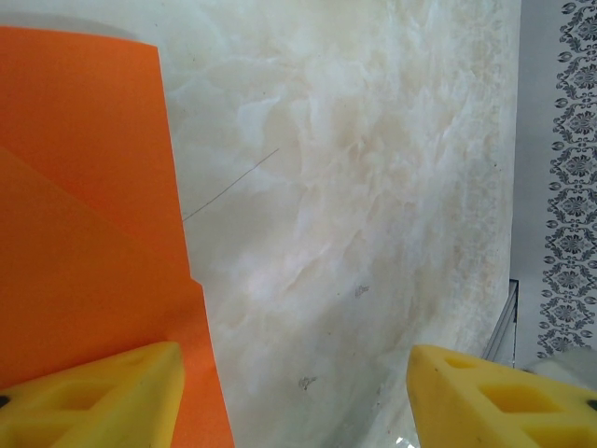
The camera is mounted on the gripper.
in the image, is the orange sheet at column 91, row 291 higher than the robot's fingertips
Yes.
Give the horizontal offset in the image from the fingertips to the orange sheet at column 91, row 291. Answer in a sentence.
In the left-right direction, the orange sheet at column 91, row 291 is displaced from the claw by 1.7in to the left.
